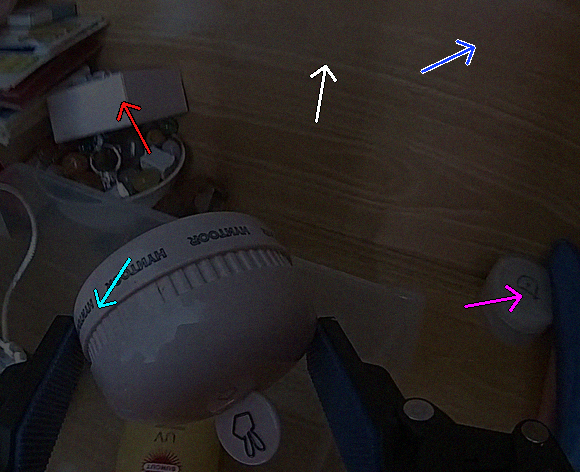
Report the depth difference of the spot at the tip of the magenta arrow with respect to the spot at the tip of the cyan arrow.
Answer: 18.7 centimetres.
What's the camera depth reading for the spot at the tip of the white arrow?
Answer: 26.1 centimetres.
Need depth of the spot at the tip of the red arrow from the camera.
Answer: 23.1 centimetres.
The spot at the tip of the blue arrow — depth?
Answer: 22.5 centimetres.
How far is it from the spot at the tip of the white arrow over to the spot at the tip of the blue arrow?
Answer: 9.8 centimetres.
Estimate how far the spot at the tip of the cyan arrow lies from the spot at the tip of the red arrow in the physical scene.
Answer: 18.1 centimetres.
